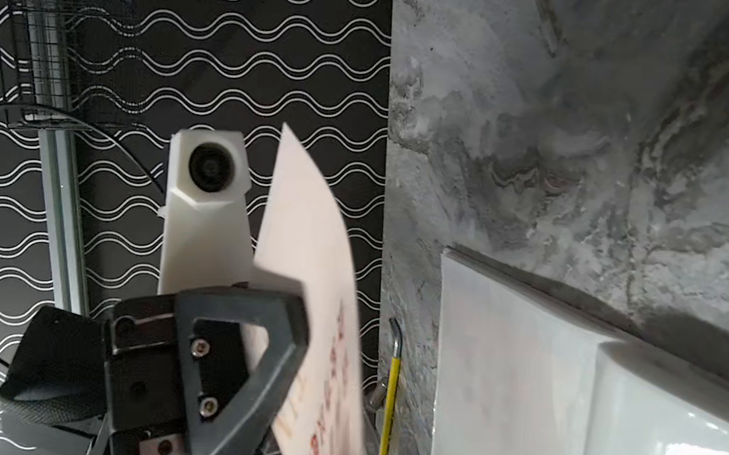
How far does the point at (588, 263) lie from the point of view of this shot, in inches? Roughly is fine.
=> Roughly 10 inches.
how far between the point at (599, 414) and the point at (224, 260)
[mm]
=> Roughly 174 millimetres.
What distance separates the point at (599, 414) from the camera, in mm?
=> Roughly 202 millimetres.
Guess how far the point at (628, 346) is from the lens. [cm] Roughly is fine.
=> Roughly 20 centimetres.
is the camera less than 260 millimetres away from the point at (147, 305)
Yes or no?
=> Yes.
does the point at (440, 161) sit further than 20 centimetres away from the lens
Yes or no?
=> Yes.
